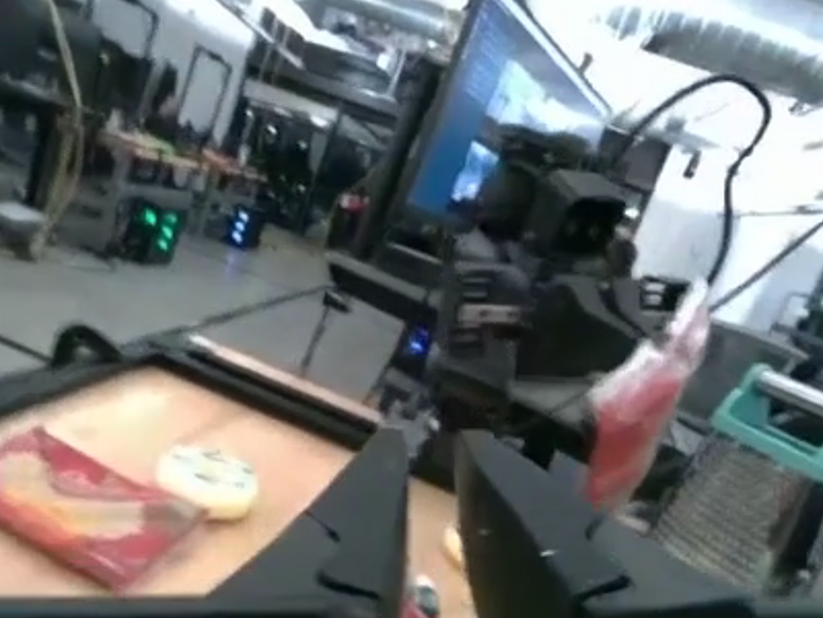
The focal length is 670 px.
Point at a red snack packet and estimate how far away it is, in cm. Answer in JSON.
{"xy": [103, 522], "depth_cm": 44.7}
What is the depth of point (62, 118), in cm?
400.9
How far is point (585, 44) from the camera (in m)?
3.99
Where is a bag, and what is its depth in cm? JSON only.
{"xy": [638, 390], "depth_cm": 30.8}
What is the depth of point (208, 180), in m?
5.27
